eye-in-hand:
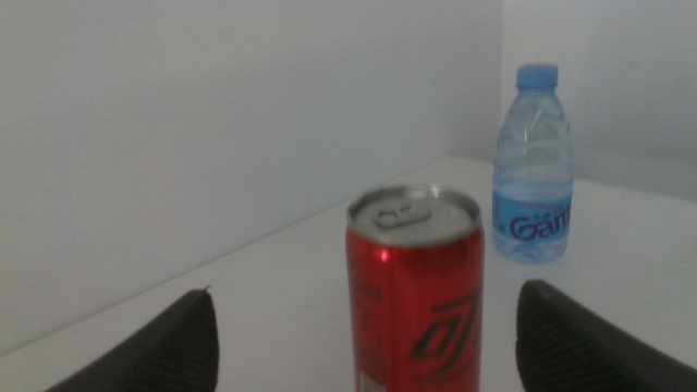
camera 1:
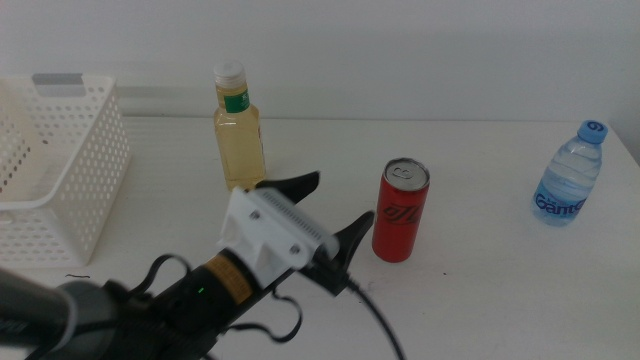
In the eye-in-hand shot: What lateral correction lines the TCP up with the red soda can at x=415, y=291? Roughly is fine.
right by 24 mm
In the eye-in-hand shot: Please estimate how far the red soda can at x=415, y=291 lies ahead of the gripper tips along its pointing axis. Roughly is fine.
84 mm
